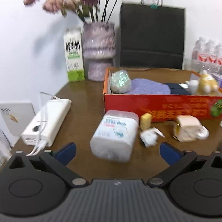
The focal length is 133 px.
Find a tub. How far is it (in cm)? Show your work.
Location: (115, 134)
Endpoints: (96, 129), (135, 141)
Apparent span = sqrt((135 - 96)^2 + (141 - 129)^2) = 41 px
Physical span ≈ 6.2 cm
Depth = focal length * physical span / apparent span = 133 * 6.2 / 41 = 20.1 cm
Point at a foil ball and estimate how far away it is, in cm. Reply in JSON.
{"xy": [120, 80], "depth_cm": 33.0}
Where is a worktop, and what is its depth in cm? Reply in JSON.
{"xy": [84, 105], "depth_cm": 35.0}
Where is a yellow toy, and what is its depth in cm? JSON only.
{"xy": [206, 83], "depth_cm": 26.9}
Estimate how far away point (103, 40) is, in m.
0.43
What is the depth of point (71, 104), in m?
0.36
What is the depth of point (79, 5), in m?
0.35
